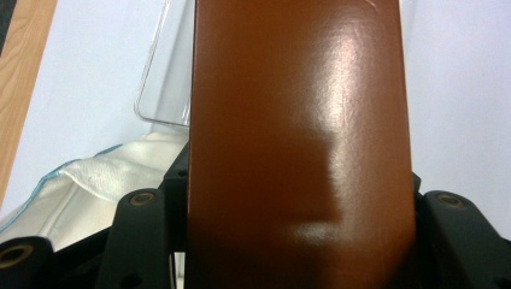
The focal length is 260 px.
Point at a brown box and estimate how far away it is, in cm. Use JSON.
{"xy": [298, 139], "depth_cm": 7.1}
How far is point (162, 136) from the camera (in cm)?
19.6
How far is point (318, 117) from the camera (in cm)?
7.1
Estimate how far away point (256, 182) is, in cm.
7.0
